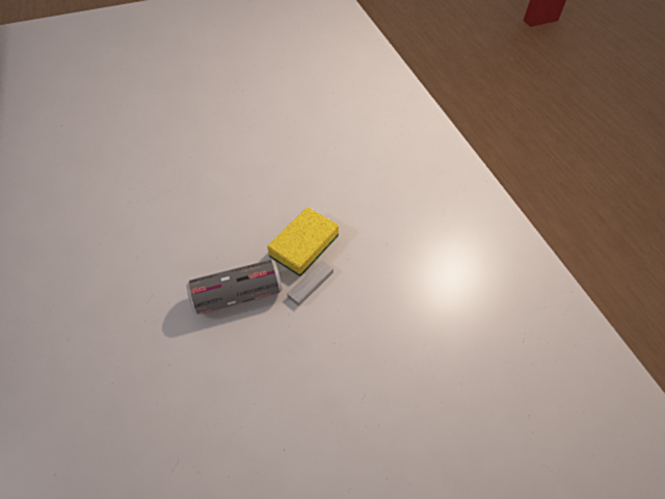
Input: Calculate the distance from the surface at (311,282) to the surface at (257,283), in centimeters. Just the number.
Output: 8.8
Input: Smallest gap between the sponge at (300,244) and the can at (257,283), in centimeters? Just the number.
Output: 1.6
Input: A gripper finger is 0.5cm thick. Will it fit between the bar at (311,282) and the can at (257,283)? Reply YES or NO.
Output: YES
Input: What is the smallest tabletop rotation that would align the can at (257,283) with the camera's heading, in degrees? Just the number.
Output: 73
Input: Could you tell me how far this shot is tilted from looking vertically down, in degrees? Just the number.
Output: 36
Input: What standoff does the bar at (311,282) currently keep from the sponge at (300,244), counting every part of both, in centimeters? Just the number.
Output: 1.0
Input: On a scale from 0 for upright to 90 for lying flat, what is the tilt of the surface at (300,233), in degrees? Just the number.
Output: 90
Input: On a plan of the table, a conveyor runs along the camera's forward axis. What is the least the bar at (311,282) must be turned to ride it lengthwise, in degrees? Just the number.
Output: 41
